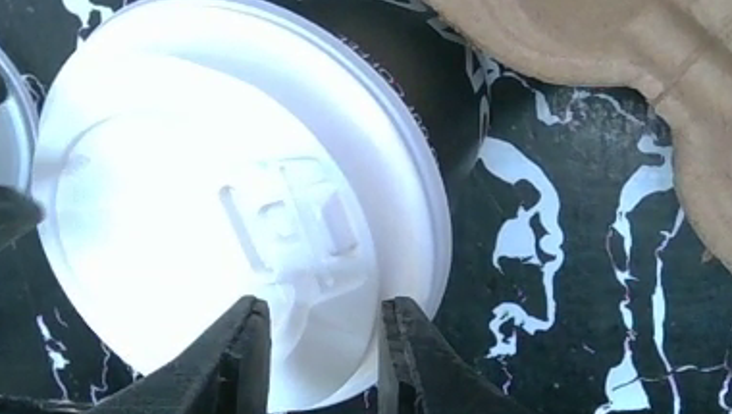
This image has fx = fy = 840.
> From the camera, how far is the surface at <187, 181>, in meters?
It's about 0.159 m away.
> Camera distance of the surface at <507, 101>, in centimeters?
Looks like 25.4 cm.
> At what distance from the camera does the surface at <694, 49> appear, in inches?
Close to 7.5 in.
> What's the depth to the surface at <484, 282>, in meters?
About 0.280 m from the camera.
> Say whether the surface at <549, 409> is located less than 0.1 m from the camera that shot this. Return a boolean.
False
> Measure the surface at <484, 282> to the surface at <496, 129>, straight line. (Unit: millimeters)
Close to 53 mm.
